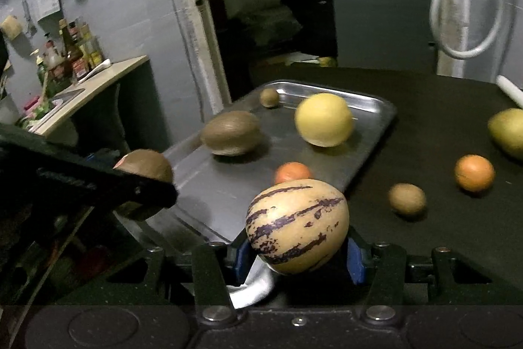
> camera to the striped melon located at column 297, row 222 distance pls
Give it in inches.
About 4.5 inches
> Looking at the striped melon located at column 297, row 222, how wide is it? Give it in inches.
About 1.8 inches
